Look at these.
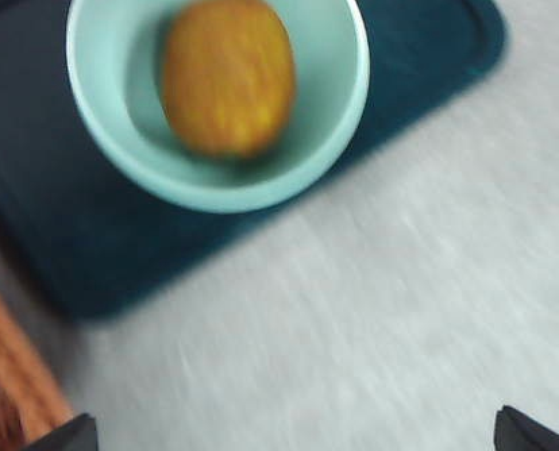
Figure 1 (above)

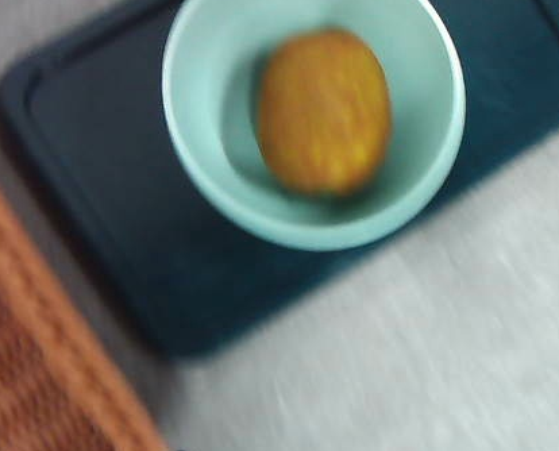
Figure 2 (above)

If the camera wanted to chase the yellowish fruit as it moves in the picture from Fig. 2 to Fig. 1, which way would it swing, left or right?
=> left
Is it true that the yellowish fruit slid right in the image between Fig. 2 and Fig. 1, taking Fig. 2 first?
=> no
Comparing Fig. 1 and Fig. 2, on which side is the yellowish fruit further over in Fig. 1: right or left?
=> left
